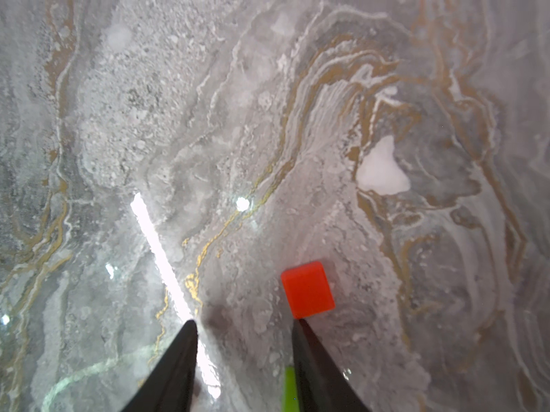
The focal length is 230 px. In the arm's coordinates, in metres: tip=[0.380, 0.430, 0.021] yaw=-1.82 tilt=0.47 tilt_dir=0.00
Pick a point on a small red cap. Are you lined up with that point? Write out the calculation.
Small red cap: at (303, 279)
Spot straight below the gripper: (245, 326)
Gap right in the image ≈ 0.023 m
Gap up in the image ≈ 0.021 m
Image right, in the arm's axes = (cos(yaw), sin(yaw)) = (cos(-1.82), sin(-1.82)) = (-0.247, -0.969)
Image up, in the arm's axes = (-sin(yaw), cos(yaw)) = (0.969, -0.247)
Move = gap right × image right + gap up × image up = 0.023 × (-0.247, -0.969) + 0.021 × (0.969, -0.247) = (0.015, -0.027) m
Target = tip + move = (0.380, 0.430) + (0.015, -0.027) = (0.395, 0.403) m
Length of the move = √(0.015² + (-0.027)²) = 0.031 m
Lined up (within 0.02 m)? 0.031 ≥ 0.02, so no
